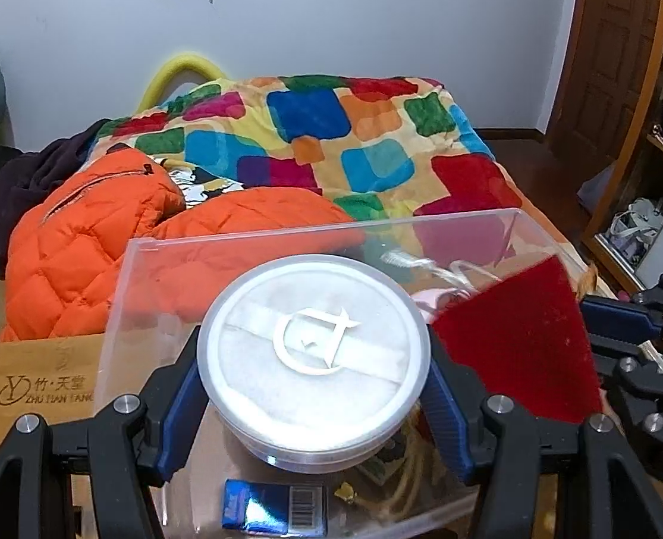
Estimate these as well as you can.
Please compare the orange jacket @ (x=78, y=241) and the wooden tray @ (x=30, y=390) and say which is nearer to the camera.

The wooden tray

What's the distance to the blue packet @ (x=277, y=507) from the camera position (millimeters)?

140 millimeters

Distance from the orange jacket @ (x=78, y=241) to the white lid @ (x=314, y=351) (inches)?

11.5 inches

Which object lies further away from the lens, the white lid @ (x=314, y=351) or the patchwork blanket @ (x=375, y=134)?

The patchwork blanket

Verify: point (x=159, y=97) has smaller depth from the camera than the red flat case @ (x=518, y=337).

No

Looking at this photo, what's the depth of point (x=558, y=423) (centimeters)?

7.3 centimeters

